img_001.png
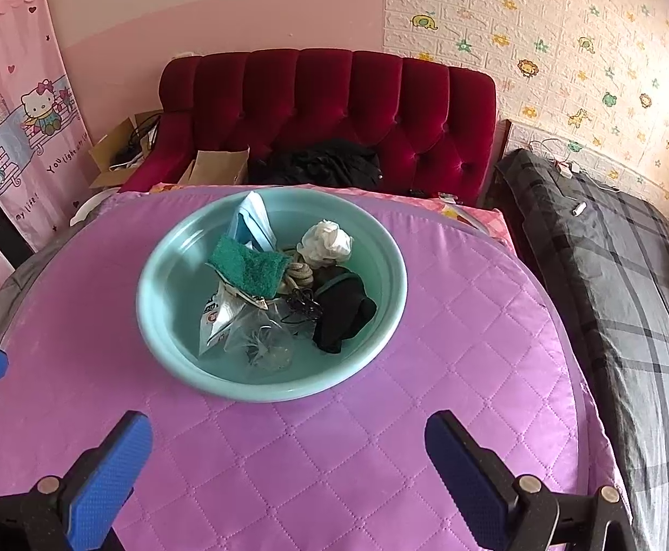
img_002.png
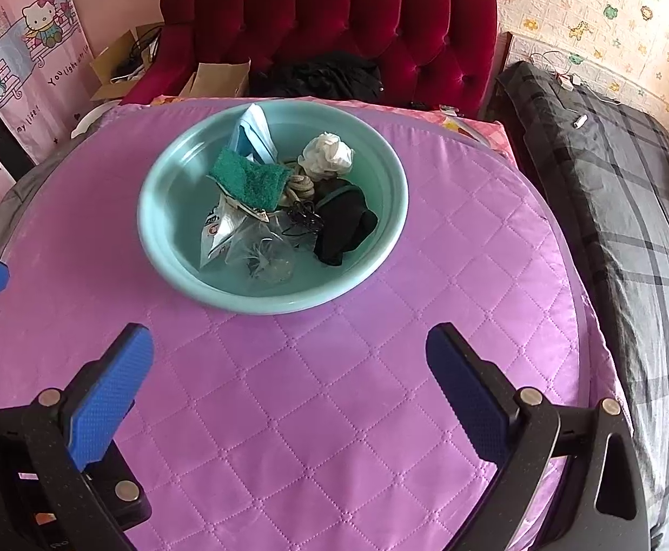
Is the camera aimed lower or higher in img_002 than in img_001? Lower.
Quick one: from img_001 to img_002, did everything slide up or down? Up.
